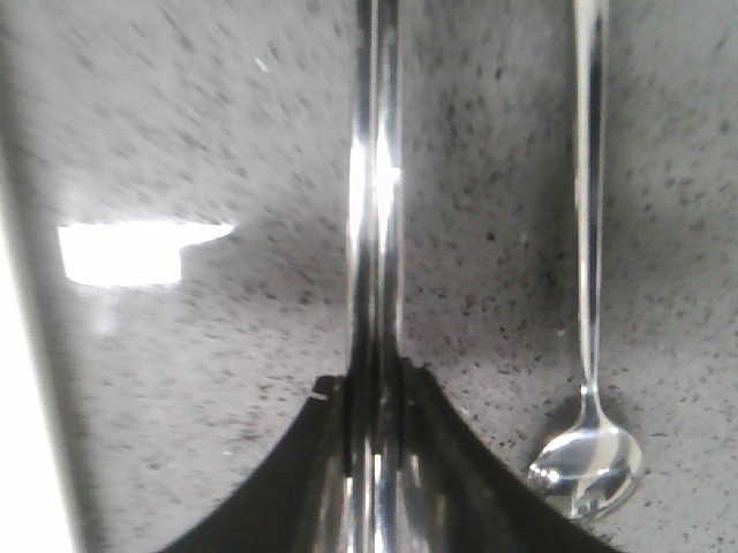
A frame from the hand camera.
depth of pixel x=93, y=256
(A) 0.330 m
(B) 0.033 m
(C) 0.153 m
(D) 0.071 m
(C) 0.153 m
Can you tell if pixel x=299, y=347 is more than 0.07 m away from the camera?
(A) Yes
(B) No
(A) Yes
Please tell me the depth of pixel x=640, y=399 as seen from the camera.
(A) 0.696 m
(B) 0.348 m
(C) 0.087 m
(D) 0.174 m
(D) 0.174 m
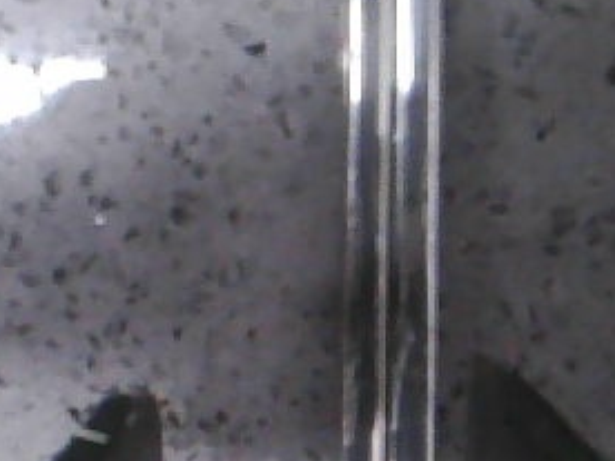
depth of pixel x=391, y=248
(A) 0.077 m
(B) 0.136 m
(B) 0.136 m
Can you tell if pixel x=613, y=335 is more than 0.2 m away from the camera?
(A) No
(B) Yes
(A) No
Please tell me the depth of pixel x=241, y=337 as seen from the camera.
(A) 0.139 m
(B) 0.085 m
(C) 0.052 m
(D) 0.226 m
(A) 0.139 m
